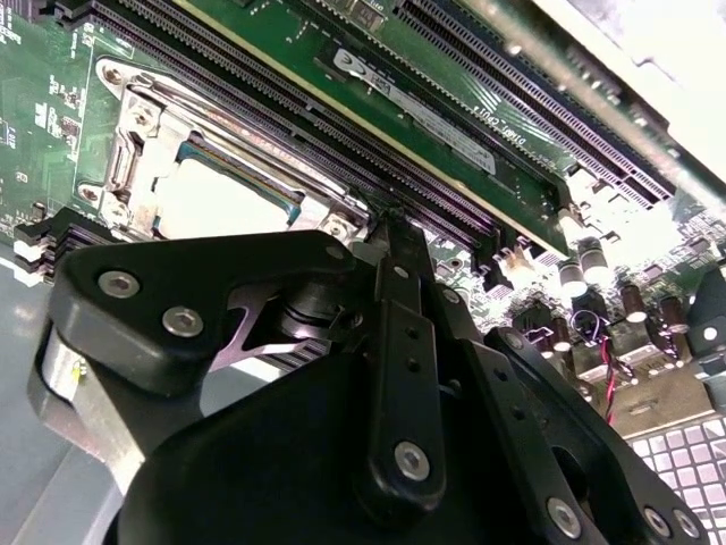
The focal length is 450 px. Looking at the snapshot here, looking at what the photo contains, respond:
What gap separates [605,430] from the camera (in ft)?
0.33

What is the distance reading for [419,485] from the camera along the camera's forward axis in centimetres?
6.1

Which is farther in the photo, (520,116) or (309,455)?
(520,116)

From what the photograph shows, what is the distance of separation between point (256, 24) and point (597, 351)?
164mm

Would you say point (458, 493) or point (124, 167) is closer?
point (458, 493)

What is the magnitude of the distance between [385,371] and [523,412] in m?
0.03

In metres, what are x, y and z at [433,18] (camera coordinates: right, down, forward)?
(0.016, -0.056, 0.099)

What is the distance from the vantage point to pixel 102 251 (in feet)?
0.26

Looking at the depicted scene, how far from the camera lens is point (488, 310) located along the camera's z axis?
0.18 metres

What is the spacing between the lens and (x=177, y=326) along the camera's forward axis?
7.3cm

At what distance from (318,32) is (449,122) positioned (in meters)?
0.04

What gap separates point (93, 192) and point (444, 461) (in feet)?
0.55

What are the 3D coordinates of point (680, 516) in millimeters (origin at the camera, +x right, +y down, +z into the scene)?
(60, 46, 83)

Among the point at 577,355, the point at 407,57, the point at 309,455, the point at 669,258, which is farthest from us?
the point at 577,355

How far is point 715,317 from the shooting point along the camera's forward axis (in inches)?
5.92

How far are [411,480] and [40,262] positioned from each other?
19.0cm

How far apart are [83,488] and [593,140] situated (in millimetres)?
216

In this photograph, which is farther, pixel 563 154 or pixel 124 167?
pixel 124 167

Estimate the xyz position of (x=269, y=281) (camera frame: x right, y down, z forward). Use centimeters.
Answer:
(-2.0, 0.3, 9.7)

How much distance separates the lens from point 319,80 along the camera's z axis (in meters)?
0.09

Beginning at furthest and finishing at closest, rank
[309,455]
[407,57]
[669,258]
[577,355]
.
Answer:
[577,355], [669,258], [407,57], [309,455]

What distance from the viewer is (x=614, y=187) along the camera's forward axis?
0.430 ft

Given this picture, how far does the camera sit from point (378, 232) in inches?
5.78
